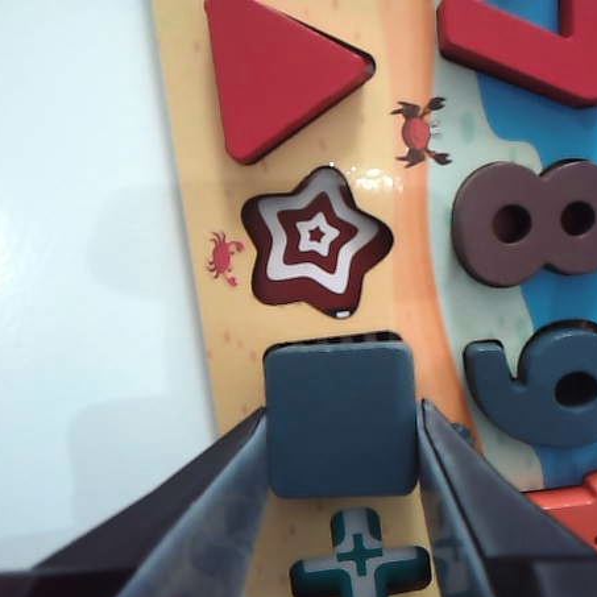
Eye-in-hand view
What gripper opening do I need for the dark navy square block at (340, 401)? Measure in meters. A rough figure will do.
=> 0.03 m
